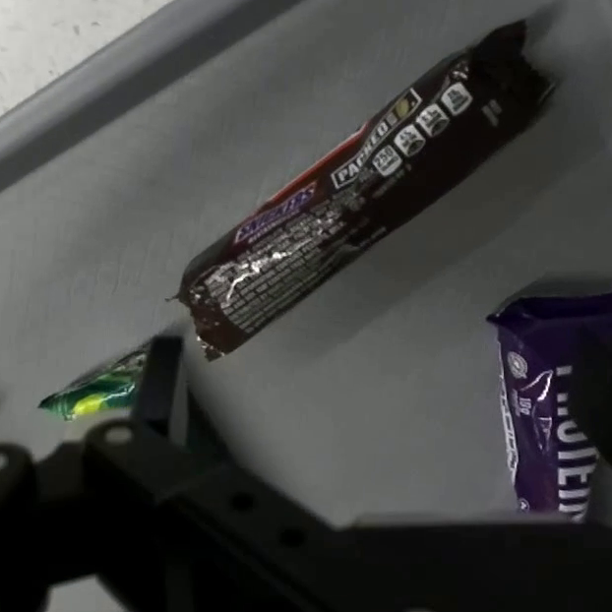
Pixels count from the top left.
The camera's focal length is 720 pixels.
<question>Would the green bar at 99,388 be on the left or right hand side of a person facing the camera head-on?</question>
<answer>Right</answer>
<question>If you sort the green bar at 99,388 and the dark brown bar at 354,190 by negative x ascending, which is at index 0, the green bar at 99,388 or the dark brown bar at 354,190?</question>
<answer>The dark brown bar</answer>
